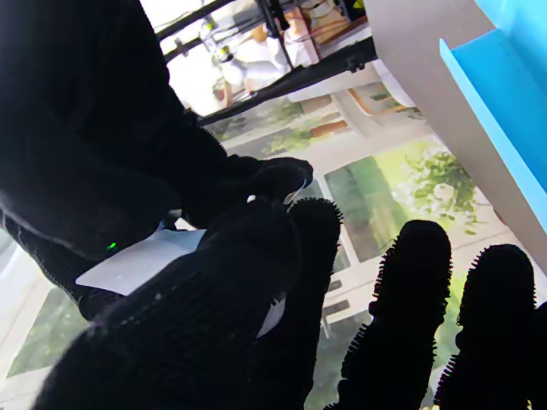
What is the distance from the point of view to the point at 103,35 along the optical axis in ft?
0.488

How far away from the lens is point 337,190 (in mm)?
669

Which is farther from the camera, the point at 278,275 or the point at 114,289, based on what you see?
the point at 114,289

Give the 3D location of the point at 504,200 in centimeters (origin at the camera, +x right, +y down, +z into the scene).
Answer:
(29.0, -0.7, 48.9)

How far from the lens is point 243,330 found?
7.4 cm

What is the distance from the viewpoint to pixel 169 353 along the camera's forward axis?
0.216 ft

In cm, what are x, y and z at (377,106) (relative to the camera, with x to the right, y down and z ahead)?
(20.5, -19.2, 80.8)

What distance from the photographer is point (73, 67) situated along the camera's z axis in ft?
0.466

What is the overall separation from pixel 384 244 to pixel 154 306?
1.709 feet

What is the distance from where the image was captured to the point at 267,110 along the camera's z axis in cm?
94.4

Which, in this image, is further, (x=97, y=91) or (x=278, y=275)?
(x=97, y=91)

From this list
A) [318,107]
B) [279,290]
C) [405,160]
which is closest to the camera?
[279,290]

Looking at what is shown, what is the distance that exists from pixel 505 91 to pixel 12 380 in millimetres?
680

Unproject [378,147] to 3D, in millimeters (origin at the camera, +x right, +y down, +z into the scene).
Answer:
(185, -100, 715)

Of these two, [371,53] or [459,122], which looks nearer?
[459,122]

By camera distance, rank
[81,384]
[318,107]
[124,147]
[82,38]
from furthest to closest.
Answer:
[318,107] → [124,147] → [82,38] → [81,384]

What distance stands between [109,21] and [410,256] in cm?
12.5

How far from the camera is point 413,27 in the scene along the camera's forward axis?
592 millimetres

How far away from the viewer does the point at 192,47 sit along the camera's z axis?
201.7 centimetres

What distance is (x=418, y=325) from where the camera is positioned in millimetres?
102

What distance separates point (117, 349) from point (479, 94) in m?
0.322

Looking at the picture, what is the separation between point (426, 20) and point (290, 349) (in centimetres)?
53.4

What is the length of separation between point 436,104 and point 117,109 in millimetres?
567
